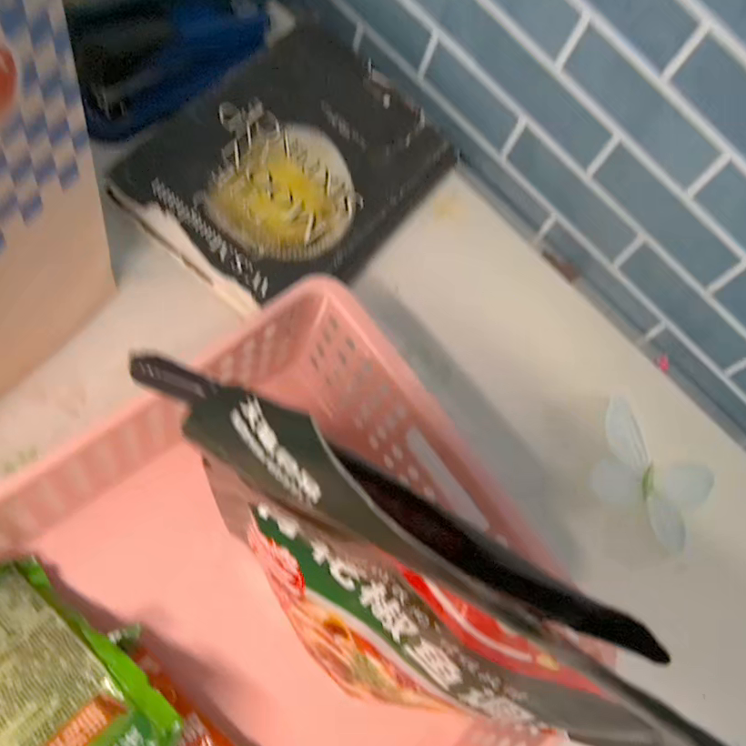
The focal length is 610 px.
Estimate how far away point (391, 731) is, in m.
0.366
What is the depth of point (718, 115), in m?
0.391
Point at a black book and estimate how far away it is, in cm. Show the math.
Position in the image: (286, 173)
Edges: (203, 96), (373, 250)
Size in pixels = √((373 - 203)² + (250 - 96)²) = 229 px
True size ≈ 15.7 cm
Depth = focal length · true size / size in pixels = 610 · 15.7 / 229 = 41.8 cm
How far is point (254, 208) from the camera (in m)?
0.424
